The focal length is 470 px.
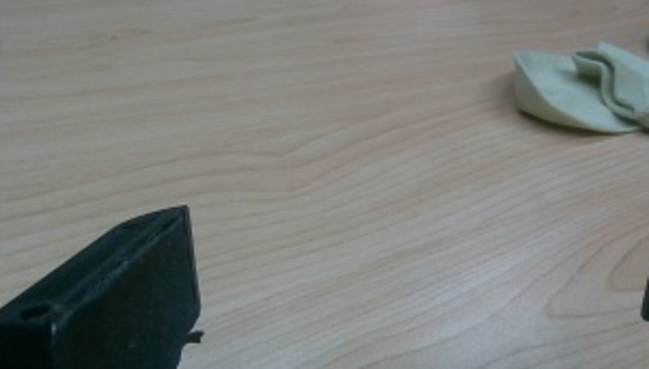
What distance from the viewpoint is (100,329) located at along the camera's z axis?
0.212 feet

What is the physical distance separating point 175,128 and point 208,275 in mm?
98

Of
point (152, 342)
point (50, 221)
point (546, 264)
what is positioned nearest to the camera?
point (152, 342)

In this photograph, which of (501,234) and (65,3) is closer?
(501,234)

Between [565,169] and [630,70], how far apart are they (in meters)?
0.093

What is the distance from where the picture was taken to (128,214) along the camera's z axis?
0.187 meters

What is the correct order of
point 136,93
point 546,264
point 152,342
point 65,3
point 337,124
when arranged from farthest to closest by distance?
point 65,3 → point 136,93 → point 337,124 → point 546,264 → point 152,342

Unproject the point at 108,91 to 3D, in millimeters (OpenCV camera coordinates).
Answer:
(-113, -48, 264)

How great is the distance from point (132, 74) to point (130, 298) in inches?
9.35

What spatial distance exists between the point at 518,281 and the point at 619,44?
257mm

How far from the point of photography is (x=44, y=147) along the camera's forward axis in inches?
8.78

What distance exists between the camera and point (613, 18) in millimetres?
363

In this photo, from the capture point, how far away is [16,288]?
16.0 cm

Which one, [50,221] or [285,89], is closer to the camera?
[50,221]

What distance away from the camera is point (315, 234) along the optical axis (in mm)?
177

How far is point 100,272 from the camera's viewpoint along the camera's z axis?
0.222 ft

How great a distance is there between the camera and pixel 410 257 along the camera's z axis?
166mm

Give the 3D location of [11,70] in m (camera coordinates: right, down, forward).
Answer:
(-0.173, -0.063, 0.285)

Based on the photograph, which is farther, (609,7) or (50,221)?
(609,7)

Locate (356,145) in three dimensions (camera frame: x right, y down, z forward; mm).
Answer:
(16, -18, 223)

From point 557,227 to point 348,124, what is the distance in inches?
4.38

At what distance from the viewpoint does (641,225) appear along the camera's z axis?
0.177m
